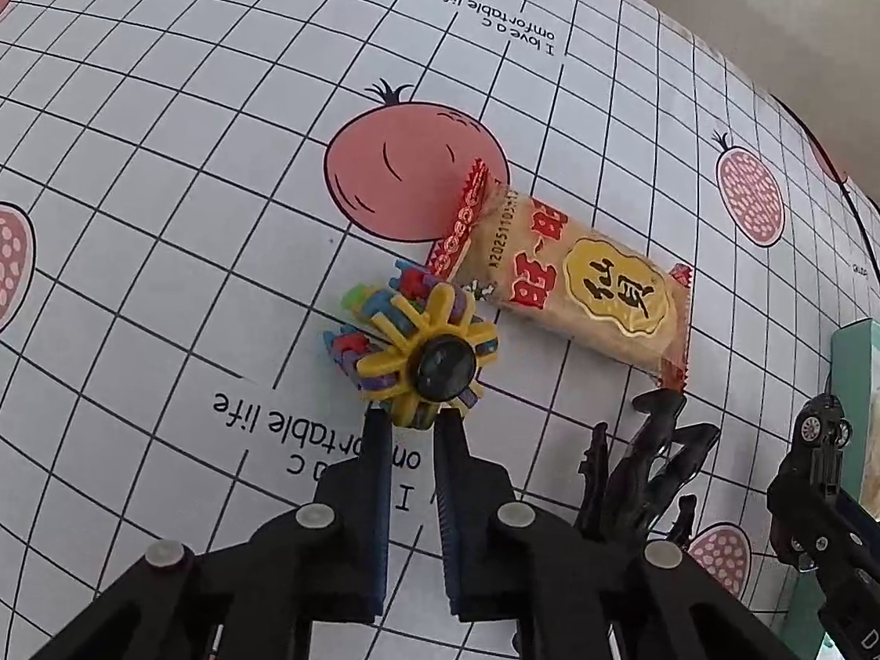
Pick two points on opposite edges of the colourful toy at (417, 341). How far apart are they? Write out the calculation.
Actual size: about 4.2 cm
Edge pixels: (364, 395), (468, 291)
Size in the image = sqrt((468 - 364)^2 + (395 - 291)^2) = 147 px
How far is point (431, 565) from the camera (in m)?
0.137
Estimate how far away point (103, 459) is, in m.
0.124
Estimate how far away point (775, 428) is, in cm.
18.1
